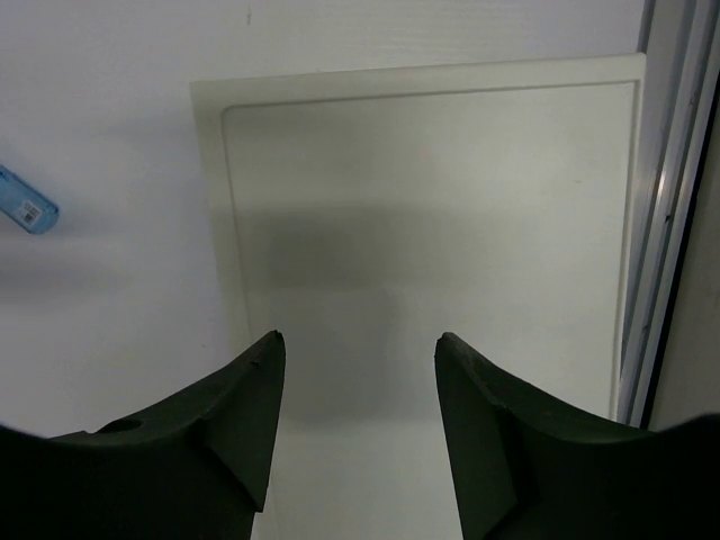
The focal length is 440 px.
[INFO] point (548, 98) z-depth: 166 millimetres
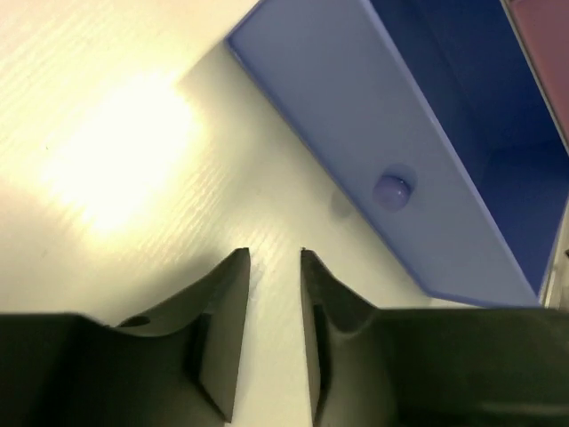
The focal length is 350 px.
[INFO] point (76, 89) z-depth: 133 millimetres
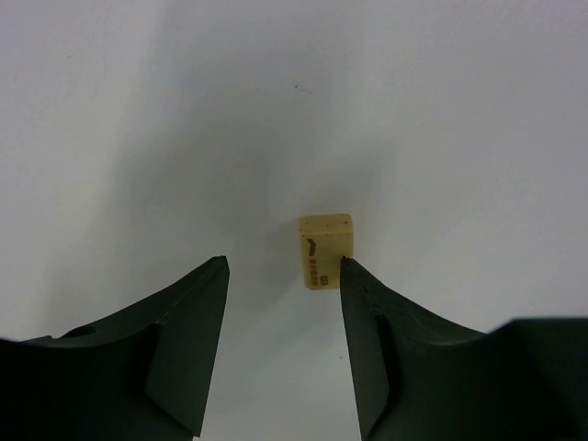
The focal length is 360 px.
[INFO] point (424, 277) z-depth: 174 millimetres
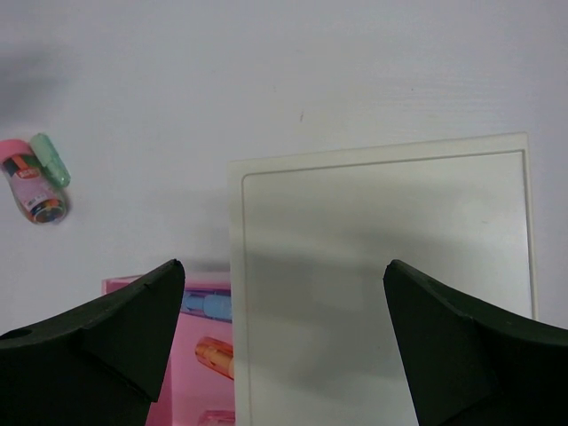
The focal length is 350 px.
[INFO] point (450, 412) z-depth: 91 millimetres
